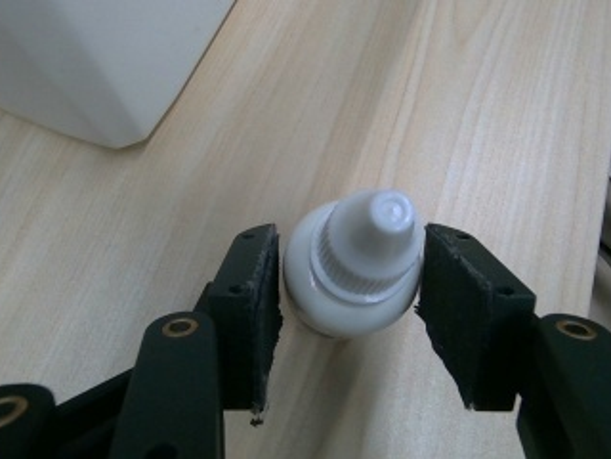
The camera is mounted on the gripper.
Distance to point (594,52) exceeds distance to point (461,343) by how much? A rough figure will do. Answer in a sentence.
Point (594,52) is 9 centimeters farther back.
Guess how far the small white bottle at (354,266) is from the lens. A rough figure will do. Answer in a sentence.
Its depth is about 8 centimeters.
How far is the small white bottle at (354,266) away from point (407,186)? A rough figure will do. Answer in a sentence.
They're about 8 centimeters apart.
